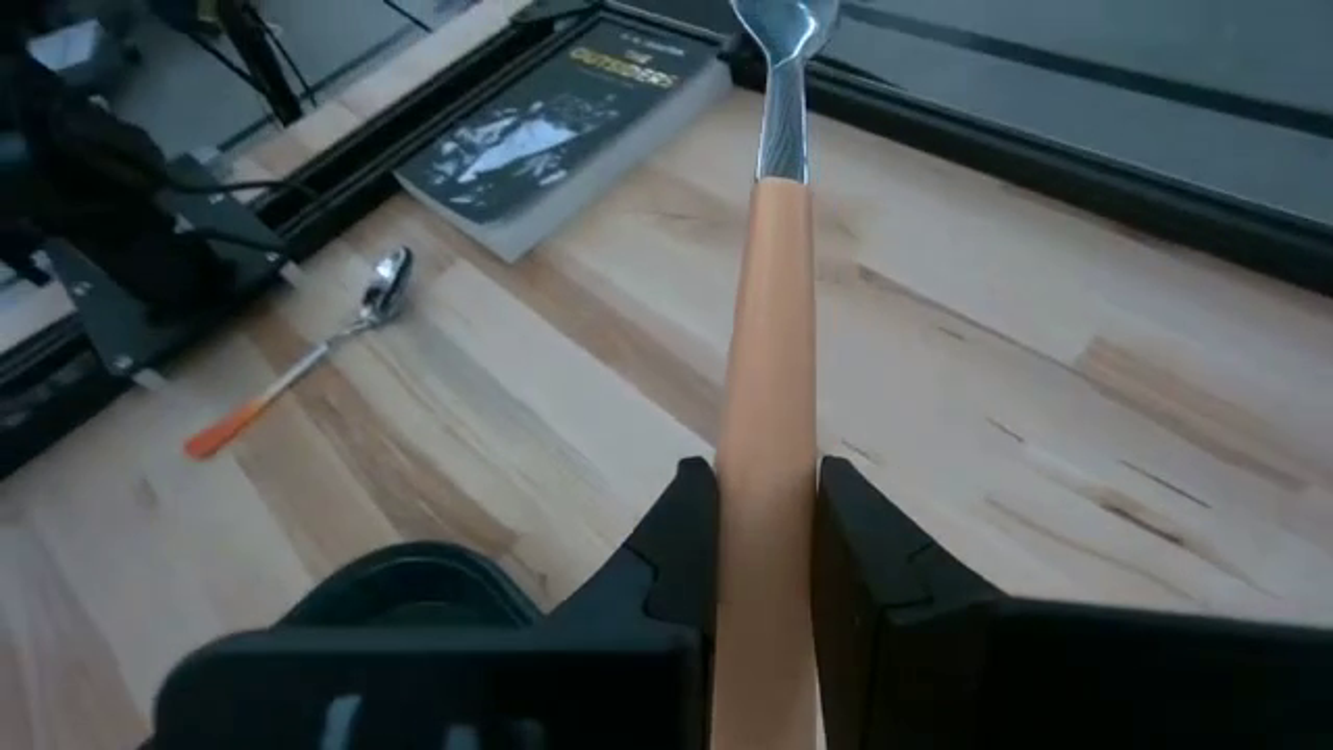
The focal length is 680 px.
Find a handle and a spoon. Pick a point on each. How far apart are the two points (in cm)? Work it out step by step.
Handle: at (765, 444), depth ≈ 10.4 cm
Spoon: at (386, 292), depth ≈ 42.7 cm
Offset across the image ≈ 21.0 cm
Depth offset = 42.7 − 10.4 = 32.3 cm
Straight-line distance = √(offset across the image² + depth offset²) = √(21.0² + 32.3²) = 38.5 cm
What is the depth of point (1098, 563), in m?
0.261
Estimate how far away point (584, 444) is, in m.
0.344
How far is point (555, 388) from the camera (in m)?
0.369
